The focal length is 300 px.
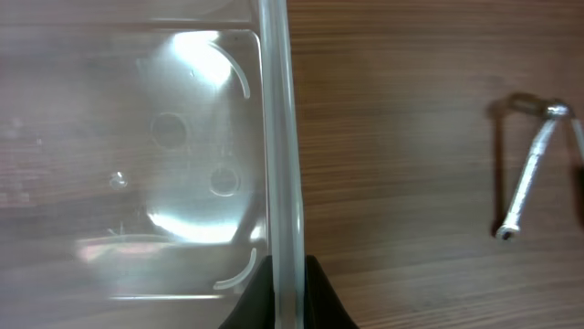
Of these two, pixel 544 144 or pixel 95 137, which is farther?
pixel 544 144

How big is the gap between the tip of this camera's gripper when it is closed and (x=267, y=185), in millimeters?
134

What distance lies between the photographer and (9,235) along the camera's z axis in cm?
20.1

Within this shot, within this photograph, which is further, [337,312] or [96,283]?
[96,283]

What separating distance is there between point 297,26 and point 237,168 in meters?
0.11

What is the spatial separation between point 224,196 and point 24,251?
142mm

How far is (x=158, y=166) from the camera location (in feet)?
0.69

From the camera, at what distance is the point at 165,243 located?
0.22m

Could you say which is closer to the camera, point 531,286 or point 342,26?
point 342,26

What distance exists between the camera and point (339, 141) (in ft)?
0.76

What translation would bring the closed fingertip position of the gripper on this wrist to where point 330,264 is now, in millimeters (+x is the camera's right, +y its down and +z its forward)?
(32, 48, 150)

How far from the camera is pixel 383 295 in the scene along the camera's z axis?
10.19 inches

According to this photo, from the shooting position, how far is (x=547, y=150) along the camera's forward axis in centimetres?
26.6

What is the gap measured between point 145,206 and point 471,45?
0.926ft

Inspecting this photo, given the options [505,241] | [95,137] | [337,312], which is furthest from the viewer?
[505,241]

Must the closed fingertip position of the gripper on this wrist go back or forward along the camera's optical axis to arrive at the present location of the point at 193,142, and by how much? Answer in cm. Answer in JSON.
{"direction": "forward", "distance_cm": 11.7}

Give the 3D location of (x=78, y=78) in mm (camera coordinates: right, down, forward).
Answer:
(-142, -58, 194)

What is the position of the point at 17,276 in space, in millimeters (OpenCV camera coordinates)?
(-193, 78, 206)

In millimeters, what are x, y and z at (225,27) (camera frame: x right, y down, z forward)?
(-47, -96, 206)

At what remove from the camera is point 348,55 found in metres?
0.22

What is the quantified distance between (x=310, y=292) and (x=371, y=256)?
195 mm

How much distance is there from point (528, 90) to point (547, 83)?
2.0cm

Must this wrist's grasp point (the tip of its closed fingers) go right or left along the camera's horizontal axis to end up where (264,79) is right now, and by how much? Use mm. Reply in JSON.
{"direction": "left", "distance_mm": 20}

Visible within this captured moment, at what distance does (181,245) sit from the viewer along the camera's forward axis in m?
0.22

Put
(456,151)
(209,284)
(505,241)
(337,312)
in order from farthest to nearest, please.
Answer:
(505,241), (456,151), (209,284), (337,312)

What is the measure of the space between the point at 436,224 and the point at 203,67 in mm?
228

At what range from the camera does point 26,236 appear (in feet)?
0.67
